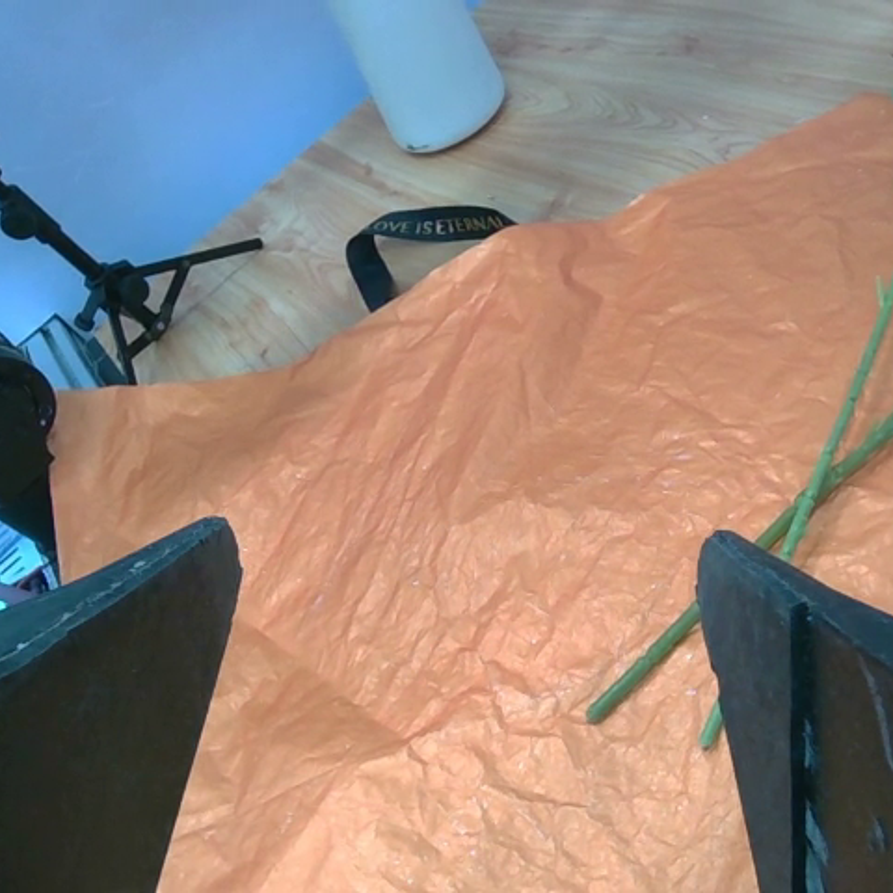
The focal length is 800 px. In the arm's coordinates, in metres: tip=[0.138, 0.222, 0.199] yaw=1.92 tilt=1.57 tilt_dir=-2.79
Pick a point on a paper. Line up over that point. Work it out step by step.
Paper: pixel (473, 479)
Where the gripper would land: (684, 803)
Gap right in the picture ≈ -0.083 m
Gap up in the picture ≈ 0.162 m
Picture right, in the arm's axes = (cos(yaw), sin(yaw)) = (cos(1.92), sin(1.92)) = (-0.342, 0.940)
Picture up, in the arm's axes = (-sin(yaw), cos(yaw)) = (-0.940, -0.342)
Move = gap right × picture right + gap up × picture up = -0.083 × (-0.342, 0.940) + 0.162 × (-0.940, -0.342) = (-0.124, -0.133) m
New position = tip + move = (0.138, 0.222) + (-0.124, -0.133) = (0.014, 0.089) m
Distance to move = √((-0.124)² + (-0.133)²) = 0.182 m
Lined up before the move (within 0.02 m)? 0.182 ≥ 0.02, so no
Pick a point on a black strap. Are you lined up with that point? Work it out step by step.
Black strap: pixel (456, 222)
Where the gripper would land: (684, 803)
Gap right in the picture ≈ -0.100 m
Gap up in the picture ≈ 0.382 m
Picture right, in the arm's axes = (cos(yaw), sin(yaw)) = (cos(1.92), sin(1.92)) = (-0.342, 0.940)
Picture up, in the arm's axes = (-sin(yaw), cos(yaw)) = (-0.940, -0.342)
Move = gap right × picture right + gap up × picture up = -0.100 × (-0.342, 0.940) + 0.382 × (-0.940, -0.342) = (-0.325, -0.225) m
New position = tip + move = (0.138, 0.222) + (-0.325, -0.225) = (-0.187, -0.003) m
Distance to move = √((-0.325)² + (-0.225)²) = 0.395 m
Lined up (within 0.02 m)? 0.395 ≥ 0.02, so no
